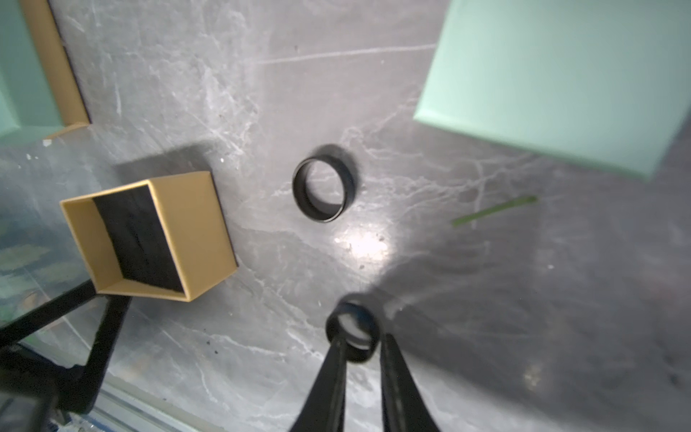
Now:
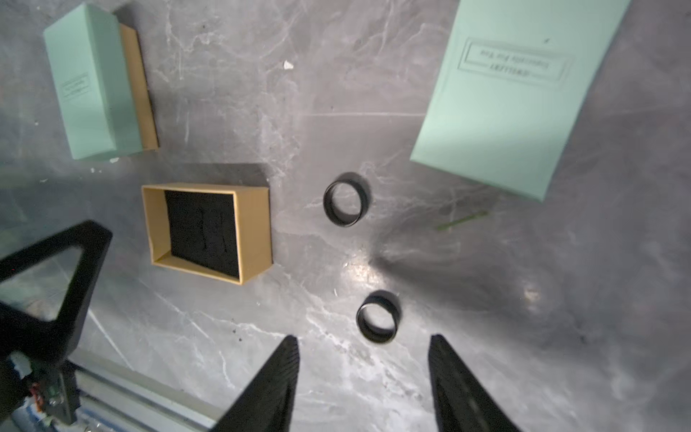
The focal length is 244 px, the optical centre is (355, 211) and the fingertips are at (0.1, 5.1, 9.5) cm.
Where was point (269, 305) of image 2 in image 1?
[243, 316]
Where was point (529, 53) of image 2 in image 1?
out of view
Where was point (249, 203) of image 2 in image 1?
[180, 197]
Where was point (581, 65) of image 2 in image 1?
out of view
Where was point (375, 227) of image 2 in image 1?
[366, 221]
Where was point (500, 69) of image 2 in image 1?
out of view
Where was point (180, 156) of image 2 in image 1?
[116, 133]
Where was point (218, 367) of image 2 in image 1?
[197, 379]
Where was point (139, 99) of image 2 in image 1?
[50, 60]
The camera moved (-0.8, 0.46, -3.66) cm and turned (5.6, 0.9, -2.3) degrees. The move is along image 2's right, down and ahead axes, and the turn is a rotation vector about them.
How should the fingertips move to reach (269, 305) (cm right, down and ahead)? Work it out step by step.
In image 1: (243, 316)
Lens distortion: small
Corrected for the turn = (243, 316) rotated by (-5.6, -0.9, 2.3) degrees = (228, 342)
Parallax in x = 228 - 269 = -41 px
Pixels from centre = 228 - 355 = -127 px
Depth = (focal length * move right - pixels from centre * move ahead) / parallax = (244 * (-0.8) - (-127) * (-3.66)) / (-41) = (-195.2 - 464.82) / (-41) = -660.02 / (-41) = 16.1 cm
Right of the camera: about -5.7 cm
Down from the camera: about 5.8 cm
Offset = (right, down, depth) - fingertips = (-5.7, 5.8, 16.1) - (0.1, 5.1, 9.5) = (-5.8, 0.7, 6.6) cm
Would the fingertips close on that exact spot? no
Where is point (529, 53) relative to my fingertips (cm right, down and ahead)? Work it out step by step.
In image 1: out of view, so can't triangulate
Estimated depth: about 8.4 cm
Right of the camera: about 6.0 cm
Down from the camera: about -5.1 cm
Offset = (right, down, depth) - fingertips = (6.0, -5.1, 8.4) - (0.1, 5.1, 9.5) = (5.9, -10.2, -1.1) cm
Would the fingertips close on that exact spot? no
